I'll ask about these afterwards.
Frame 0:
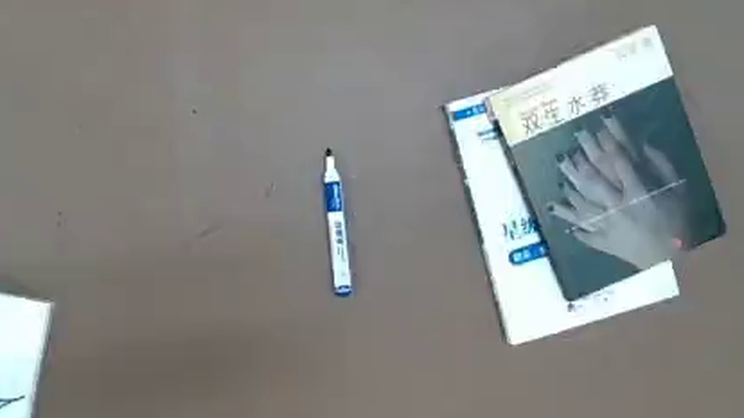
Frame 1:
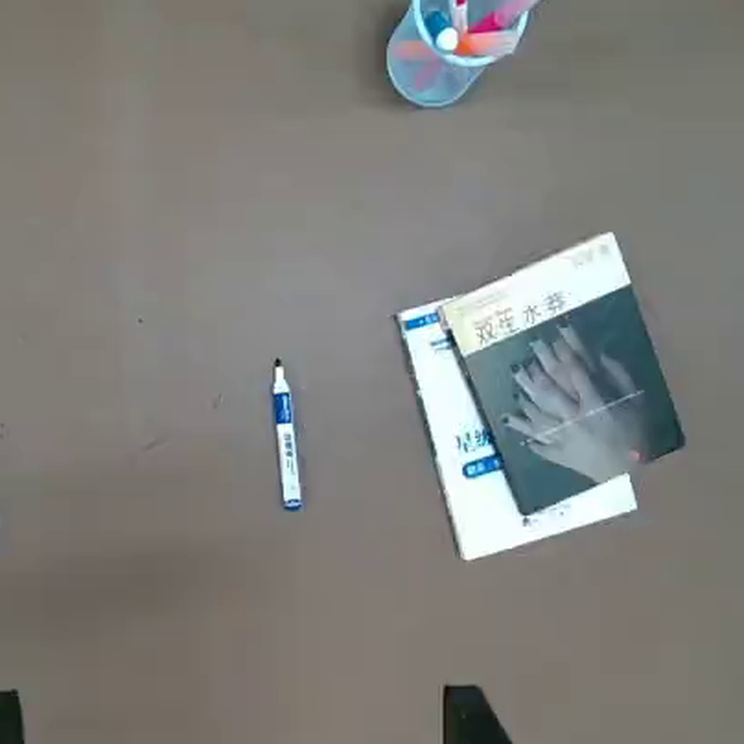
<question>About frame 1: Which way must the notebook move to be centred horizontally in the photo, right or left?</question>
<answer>left</answer>
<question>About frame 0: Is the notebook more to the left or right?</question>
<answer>right</answer>
